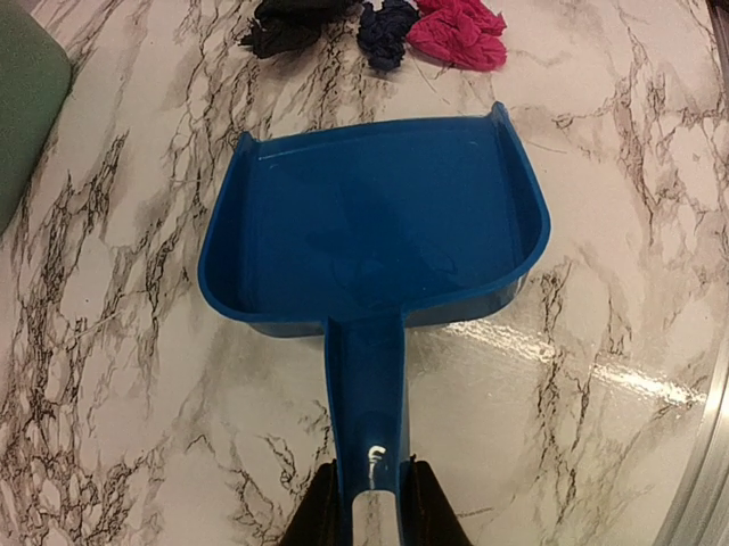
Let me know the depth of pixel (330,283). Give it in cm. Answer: 13.8 cm.
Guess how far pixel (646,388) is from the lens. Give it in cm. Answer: 15.5 cm.
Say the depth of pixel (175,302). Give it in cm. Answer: 18.2 cm.
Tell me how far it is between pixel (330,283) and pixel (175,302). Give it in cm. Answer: 9.8 cm.
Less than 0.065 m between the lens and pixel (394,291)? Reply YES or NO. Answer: NO.
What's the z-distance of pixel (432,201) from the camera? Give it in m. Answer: 0.149 m.
